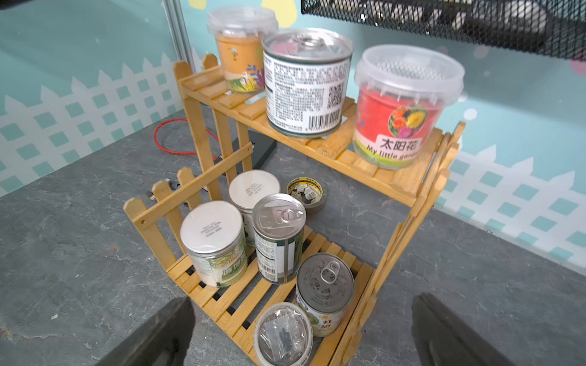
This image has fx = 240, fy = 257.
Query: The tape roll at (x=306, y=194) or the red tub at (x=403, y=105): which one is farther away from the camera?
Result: the tape roll
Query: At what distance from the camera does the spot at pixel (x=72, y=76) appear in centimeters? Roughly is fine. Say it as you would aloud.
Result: fifty-eight centimetres
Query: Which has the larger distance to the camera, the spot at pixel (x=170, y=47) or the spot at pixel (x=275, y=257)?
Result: the spot at pixel (x=170, y=47)
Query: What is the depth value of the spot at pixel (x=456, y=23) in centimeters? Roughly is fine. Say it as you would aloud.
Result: twenty-eight centimetres
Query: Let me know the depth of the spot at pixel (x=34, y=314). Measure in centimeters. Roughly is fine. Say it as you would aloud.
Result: thirty-six centimetres
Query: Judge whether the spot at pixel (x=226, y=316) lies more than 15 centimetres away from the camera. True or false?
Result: true
